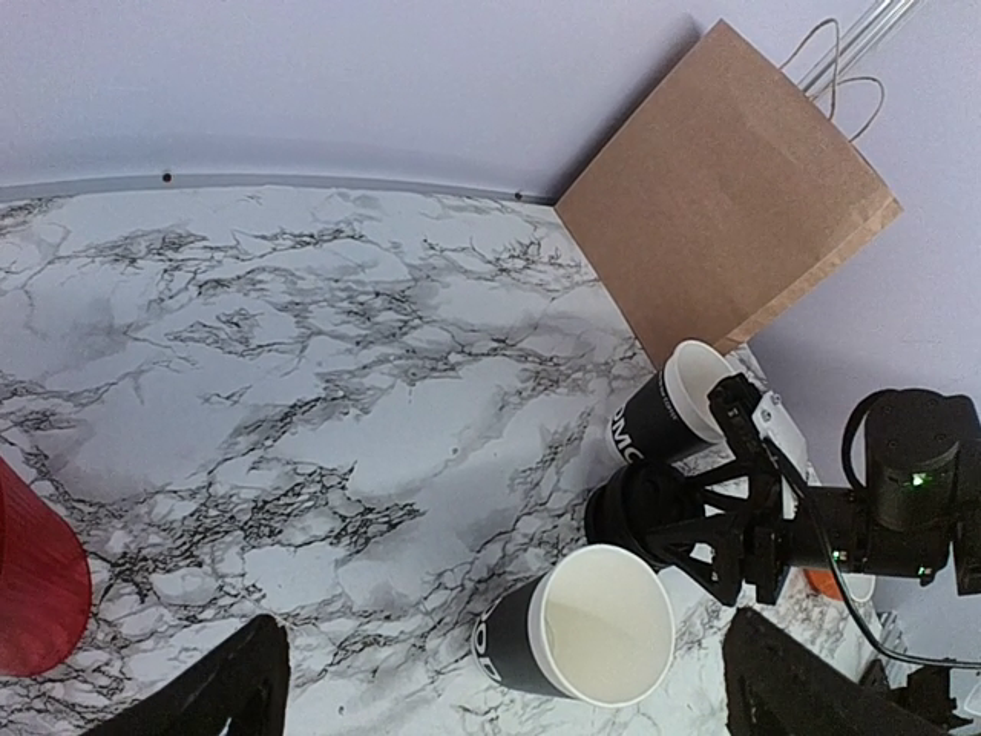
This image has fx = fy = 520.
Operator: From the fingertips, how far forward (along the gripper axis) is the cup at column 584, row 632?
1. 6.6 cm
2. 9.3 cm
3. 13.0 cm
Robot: 3
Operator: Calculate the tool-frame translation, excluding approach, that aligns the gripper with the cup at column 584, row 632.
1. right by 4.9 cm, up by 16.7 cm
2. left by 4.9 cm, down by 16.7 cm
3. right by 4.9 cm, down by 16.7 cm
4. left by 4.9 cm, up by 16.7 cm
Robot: 3
